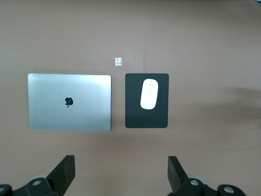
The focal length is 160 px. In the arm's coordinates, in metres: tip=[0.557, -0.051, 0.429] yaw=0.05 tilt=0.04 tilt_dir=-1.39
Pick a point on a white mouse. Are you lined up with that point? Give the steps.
White mouse: pixel (149, 94)
Where the gripper would land: (128, 101)
Error right in the picture: about 0.081 m
Error up in the picture: about 0.028 m
Picture right, in the arm's axes = (cos(yaw), sin(yaw)) = (cos(0.05), sin(0.05)) = (0.999, 0.050)
Picture up, in the arm's axes = (-sin(yaw), cos(yaw)) = (-0.050, 0.999)
Move = error right * picture right + error up * picture up = 0.081 * (0.999, 0.050) + 0.028 * (-0.050, 0.999) = (0.080, 0.032) m
New position = tip + move = (0.557, -0.051) + (0.080, 0.032) = (0.637, -0.019) m
Length of the move = sqrt(0.080^2 + 0.032^2) = 0.086 m
Lined up (within 0.02 m)? 0.086 >= 0.02, so no
